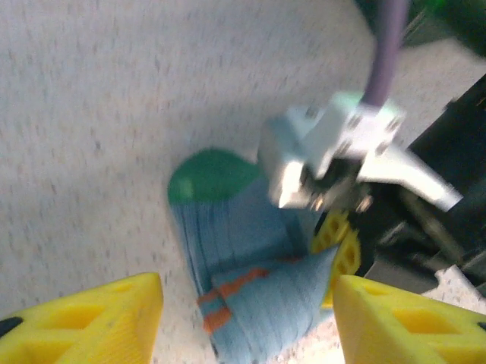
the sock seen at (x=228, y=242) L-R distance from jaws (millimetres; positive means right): -13
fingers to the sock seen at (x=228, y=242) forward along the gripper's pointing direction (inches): 3.7
